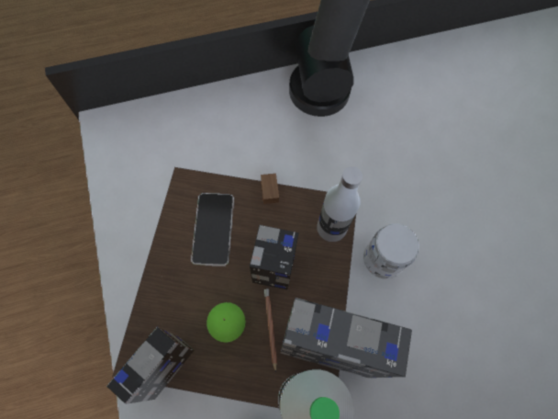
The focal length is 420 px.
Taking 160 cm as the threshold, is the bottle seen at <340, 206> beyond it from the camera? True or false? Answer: False.
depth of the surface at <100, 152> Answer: Roughly 89.9 cm.
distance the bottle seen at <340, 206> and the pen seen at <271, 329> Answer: Roughly 26.0 cm.
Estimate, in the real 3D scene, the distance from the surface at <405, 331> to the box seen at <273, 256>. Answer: Roughly 23.9 cm.
